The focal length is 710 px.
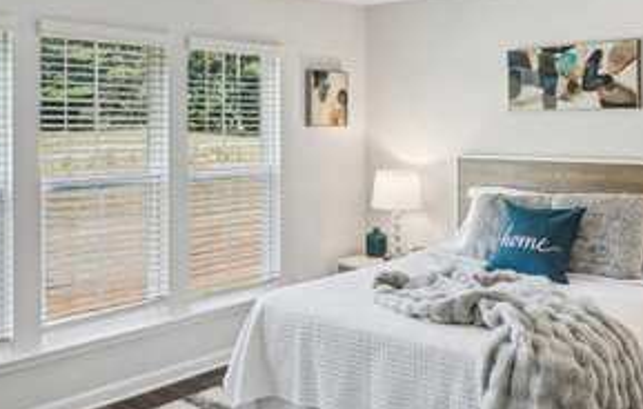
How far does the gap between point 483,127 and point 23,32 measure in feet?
9.60

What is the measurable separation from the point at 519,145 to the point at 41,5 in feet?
9.81

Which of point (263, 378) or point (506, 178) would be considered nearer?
point (263, 378)

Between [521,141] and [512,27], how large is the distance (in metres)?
0.74

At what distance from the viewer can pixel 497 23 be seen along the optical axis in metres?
4.63

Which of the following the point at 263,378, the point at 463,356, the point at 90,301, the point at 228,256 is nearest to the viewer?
the point at 463,356

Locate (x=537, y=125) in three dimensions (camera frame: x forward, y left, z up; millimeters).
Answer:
(4534, -1366, 512)

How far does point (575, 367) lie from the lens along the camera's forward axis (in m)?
2.49

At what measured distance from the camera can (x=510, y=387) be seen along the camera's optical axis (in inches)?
97.9

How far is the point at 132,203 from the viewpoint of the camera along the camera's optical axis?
401 cm

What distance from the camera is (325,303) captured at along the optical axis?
10.5 ft

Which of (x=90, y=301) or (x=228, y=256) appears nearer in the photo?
(x=90, y=301)

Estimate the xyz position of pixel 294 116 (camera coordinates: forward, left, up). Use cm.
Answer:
(484, 19, 61)

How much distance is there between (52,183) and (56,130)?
275 millimetres

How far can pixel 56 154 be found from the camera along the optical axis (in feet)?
11.8

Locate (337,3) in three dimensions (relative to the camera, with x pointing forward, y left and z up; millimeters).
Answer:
(5085, -110, 1476)

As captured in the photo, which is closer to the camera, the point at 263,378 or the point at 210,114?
the point at 263,378

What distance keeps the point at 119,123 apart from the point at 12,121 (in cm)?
62

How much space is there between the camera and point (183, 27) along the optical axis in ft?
13.4

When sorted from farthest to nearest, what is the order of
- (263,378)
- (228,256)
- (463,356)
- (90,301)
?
(228,256), (90,301), (263,378), (463,356)

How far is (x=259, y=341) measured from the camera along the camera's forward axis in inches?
129

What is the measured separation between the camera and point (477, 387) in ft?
8.39

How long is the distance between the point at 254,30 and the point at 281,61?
1.00 feet
